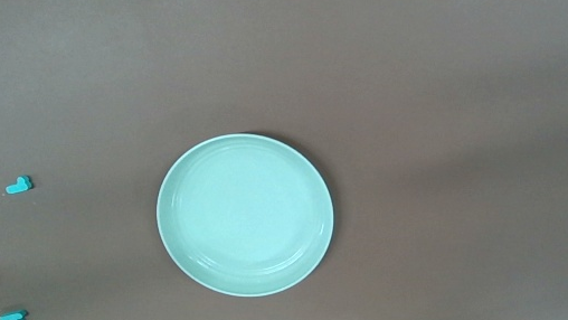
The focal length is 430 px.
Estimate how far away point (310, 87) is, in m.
0.46
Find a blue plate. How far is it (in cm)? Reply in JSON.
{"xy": [244, 209], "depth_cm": 50.2}
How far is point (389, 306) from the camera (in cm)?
55.4
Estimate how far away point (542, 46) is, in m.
0.45
